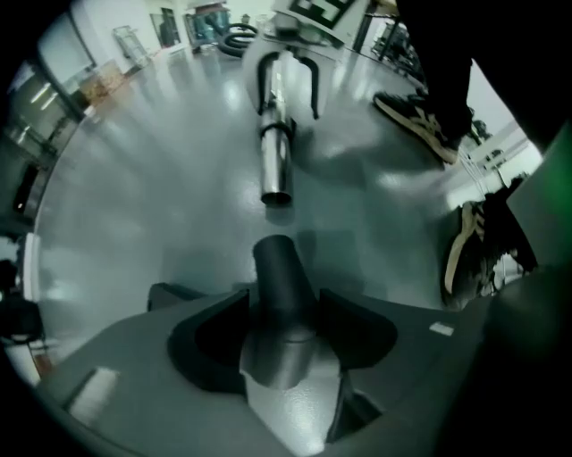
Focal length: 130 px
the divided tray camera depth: divided tray not found
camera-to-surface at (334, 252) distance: 137 mm
